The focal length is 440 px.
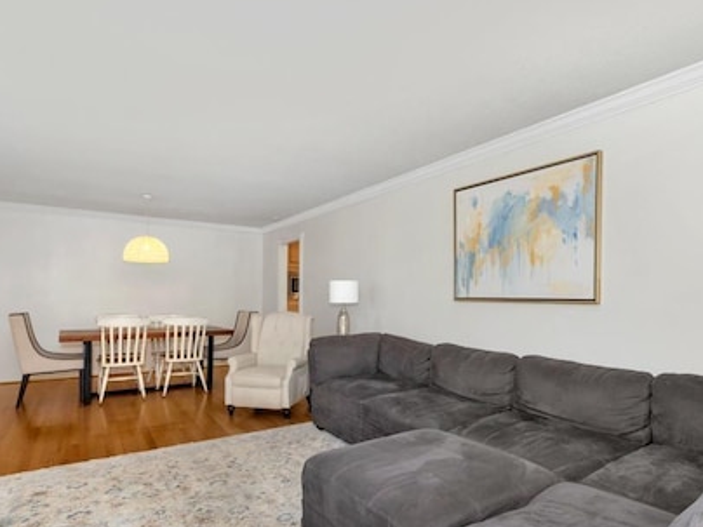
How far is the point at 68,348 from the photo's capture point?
6.37m

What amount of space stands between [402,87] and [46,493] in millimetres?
3197

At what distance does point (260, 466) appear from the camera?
9.87 feet

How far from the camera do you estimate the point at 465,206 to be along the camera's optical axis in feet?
12.3

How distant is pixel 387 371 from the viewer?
4.01 m

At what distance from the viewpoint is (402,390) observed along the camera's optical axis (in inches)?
137

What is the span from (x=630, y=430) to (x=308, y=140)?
9.60ft

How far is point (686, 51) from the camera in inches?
87.3

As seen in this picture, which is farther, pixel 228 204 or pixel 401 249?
pixel 228 204

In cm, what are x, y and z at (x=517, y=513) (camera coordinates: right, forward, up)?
(57, 142, -86)

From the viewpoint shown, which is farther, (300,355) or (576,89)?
(300,355)

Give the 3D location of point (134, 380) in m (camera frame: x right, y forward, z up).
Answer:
(-2.74, 5.70, -1.51)

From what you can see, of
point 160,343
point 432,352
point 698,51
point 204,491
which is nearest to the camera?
point 698,51

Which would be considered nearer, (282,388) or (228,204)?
(282,388)

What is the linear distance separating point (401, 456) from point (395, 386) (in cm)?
169

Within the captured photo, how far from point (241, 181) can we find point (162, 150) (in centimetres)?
107

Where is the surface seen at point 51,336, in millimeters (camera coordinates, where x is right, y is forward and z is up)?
(-4187, 6394, -1059)

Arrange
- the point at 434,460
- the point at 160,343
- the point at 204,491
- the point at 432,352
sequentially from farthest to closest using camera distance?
the point at 160,343 > the point at 432,352 > the point at 204,491 > the point at 434,460

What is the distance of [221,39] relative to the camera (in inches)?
87.4

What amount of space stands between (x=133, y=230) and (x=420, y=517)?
6.81 m

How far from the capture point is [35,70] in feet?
8.45

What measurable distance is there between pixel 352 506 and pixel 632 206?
234 cm

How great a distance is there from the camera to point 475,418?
2.69 m
